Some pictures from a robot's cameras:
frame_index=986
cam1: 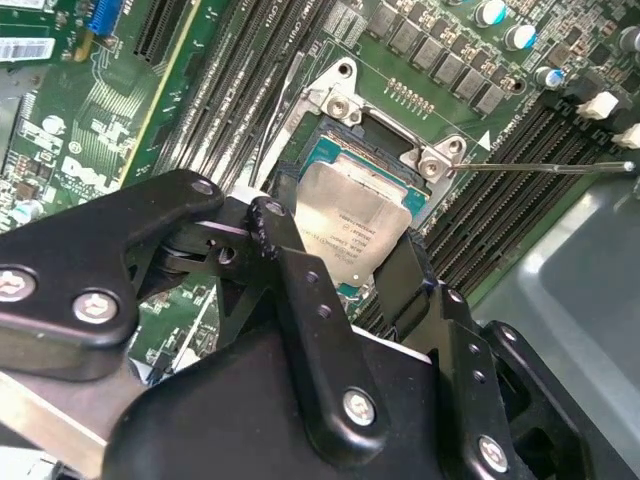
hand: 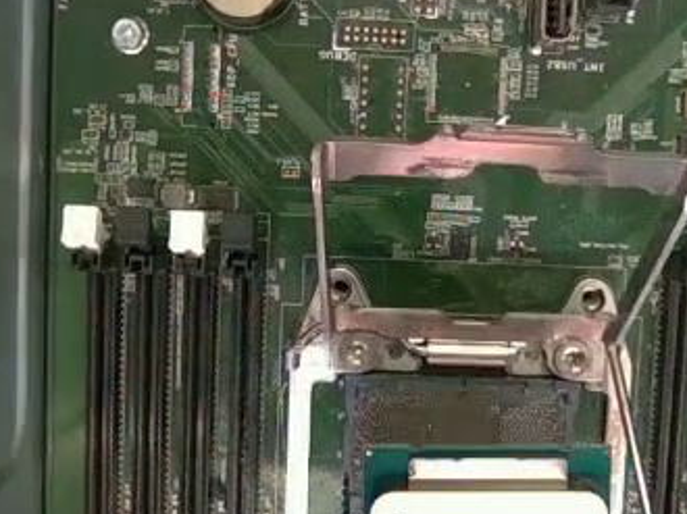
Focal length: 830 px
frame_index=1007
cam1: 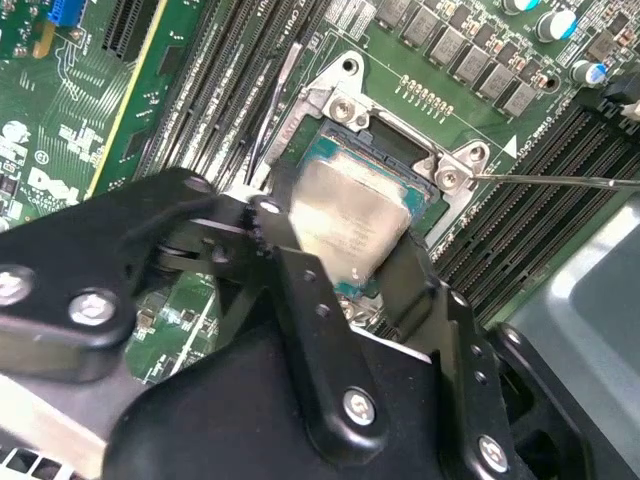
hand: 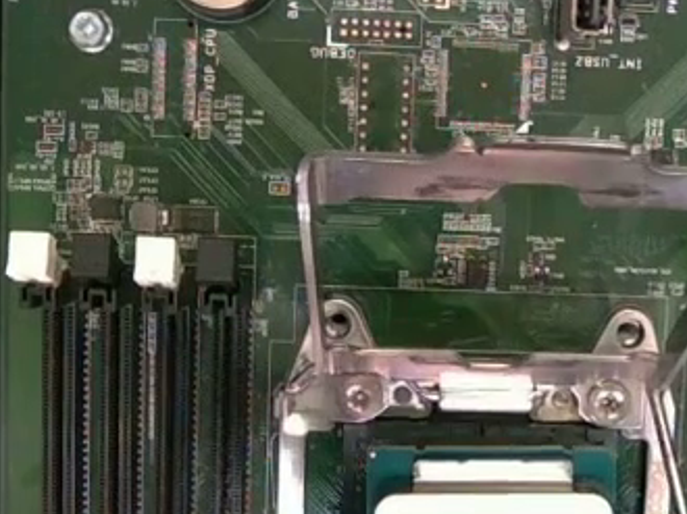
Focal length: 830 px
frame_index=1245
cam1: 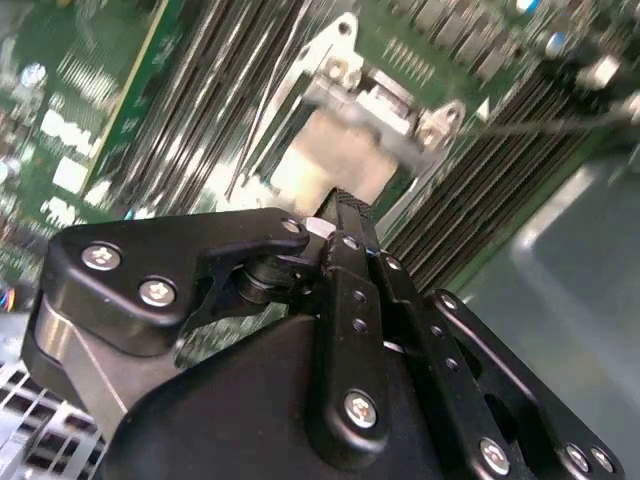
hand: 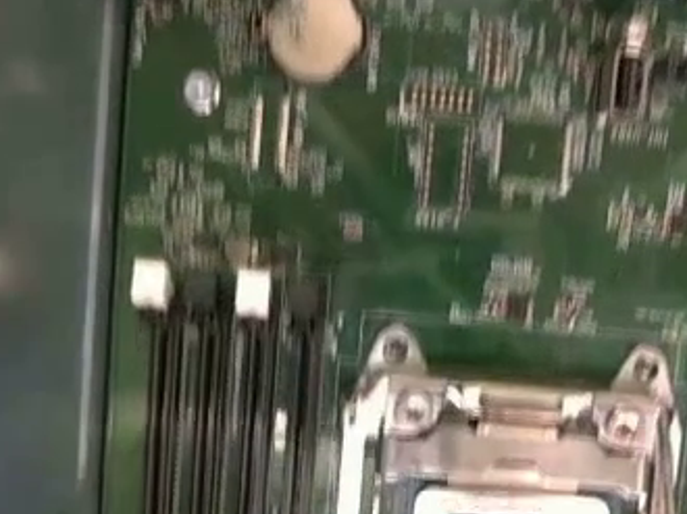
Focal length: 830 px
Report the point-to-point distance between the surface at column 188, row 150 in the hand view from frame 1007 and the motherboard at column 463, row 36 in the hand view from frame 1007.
55mm
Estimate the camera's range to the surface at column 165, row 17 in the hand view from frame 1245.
181mm
